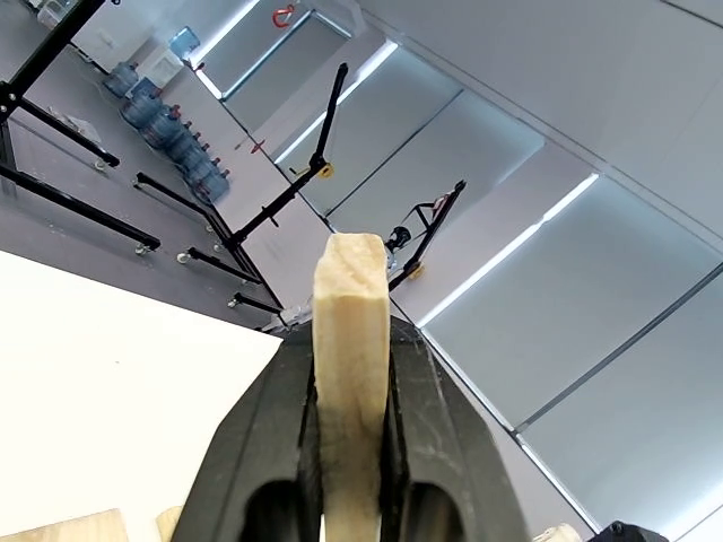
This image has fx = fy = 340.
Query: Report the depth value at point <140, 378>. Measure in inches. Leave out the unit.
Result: 14.9
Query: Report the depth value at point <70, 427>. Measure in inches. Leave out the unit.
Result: 11.1
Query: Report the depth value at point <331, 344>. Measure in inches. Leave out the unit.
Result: 2.4
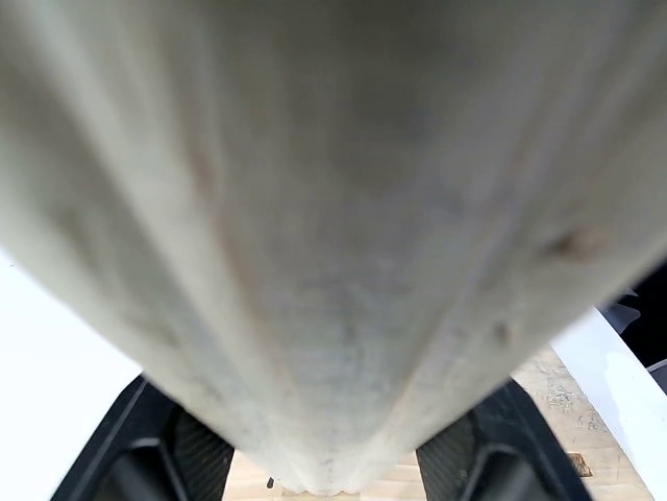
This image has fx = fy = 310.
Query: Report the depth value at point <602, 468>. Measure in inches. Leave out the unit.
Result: 8.3
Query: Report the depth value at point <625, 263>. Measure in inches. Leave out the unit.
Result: 2.0
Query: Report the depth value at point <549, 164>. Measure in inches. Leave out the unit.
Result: 1.7
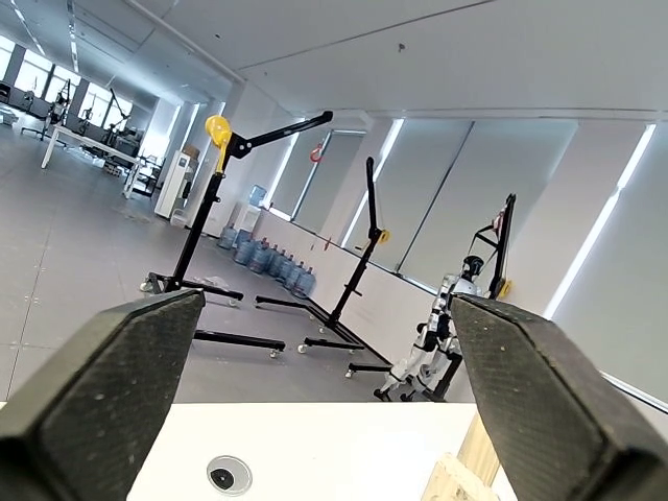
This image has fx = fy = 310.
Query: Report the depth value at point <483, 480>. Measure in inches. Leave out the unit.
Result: 11.7
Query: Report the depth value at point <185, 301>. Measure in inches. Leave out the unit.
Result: 3.4
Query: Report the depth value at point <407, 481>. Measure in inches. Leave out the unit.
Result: 21.3
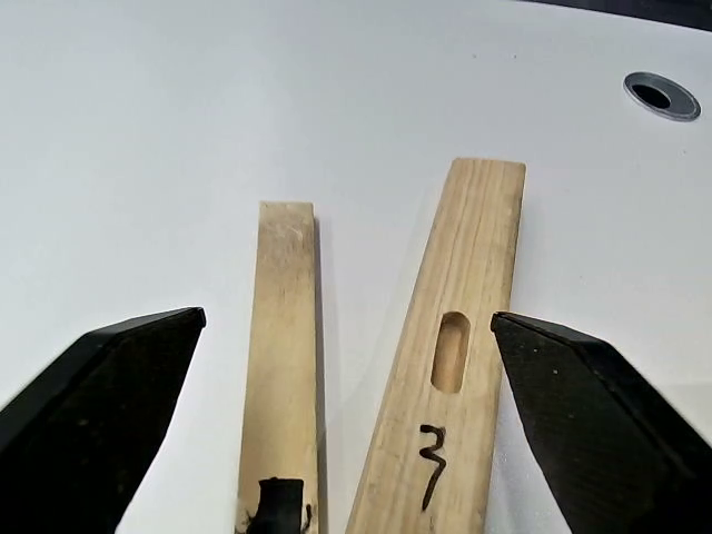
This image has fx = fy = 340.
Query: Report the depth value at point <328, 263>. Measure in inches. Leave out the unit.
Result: 6.4
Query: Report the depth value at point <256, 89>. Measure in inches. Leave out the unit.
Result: 8.8
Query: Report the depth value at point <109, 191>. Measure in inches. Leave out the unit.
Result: 7.0
